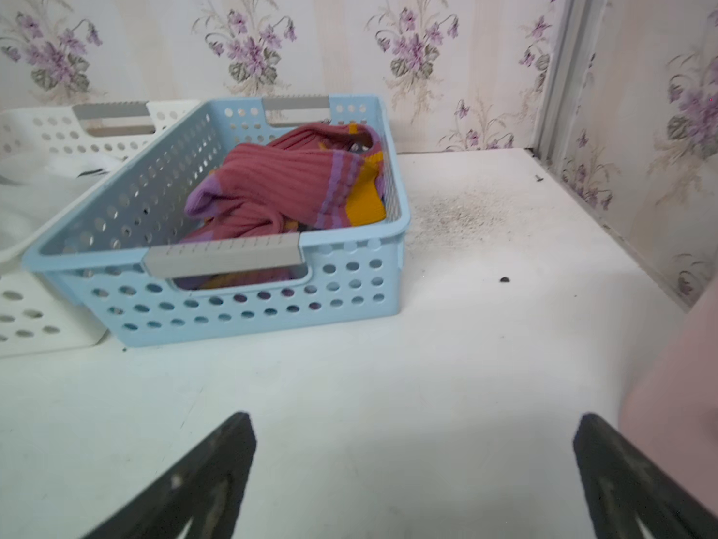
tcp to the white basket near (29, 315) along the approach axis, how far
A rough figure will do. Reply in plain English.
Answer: The white basket near (29, 315) lies ahead of the gripper tips, along the gripper axis, by 4 in.
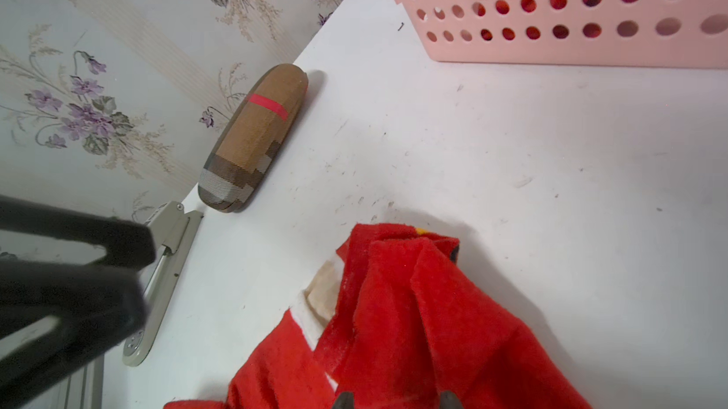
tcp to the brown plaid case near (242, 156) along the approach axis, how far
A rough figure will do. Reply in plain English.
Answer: The brown plaid case near (242, 156) lies ahead of the gripper tips, along the gripper axis, by 9 in.
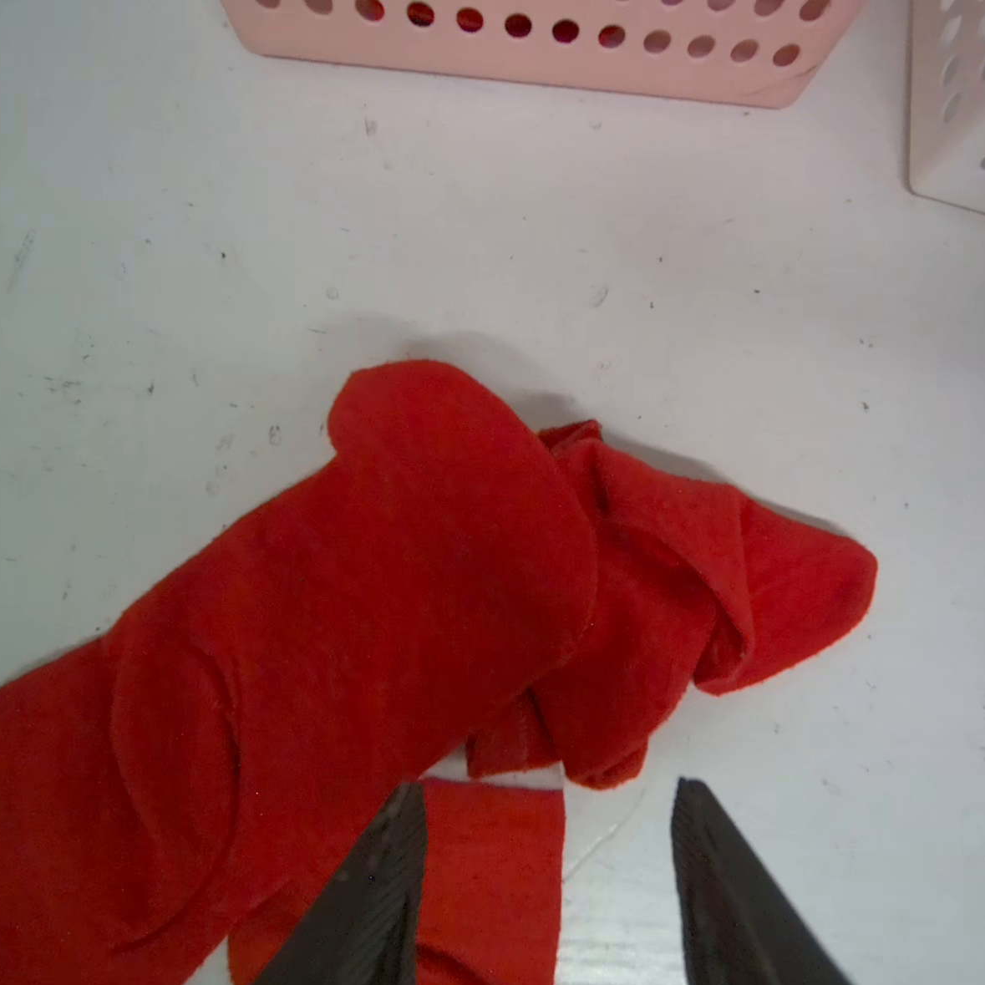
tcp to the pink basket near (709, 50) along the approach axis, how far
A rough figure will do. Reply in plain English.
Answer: The pink basket near (709, 50) lies ahead of the gripper tips, along the gripper axis, by 6 in.
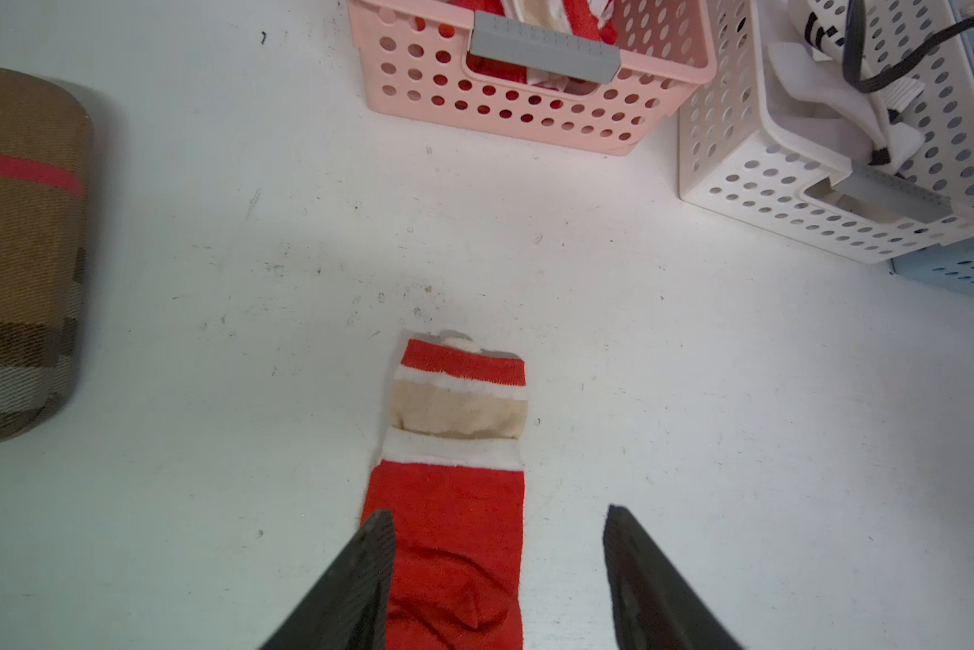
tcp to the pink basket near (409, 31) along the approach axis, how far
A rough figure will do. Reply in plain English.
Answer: The pink basket near (409, 31) lies ahead of the gripper tips, along the gripper axis, by 7 in.
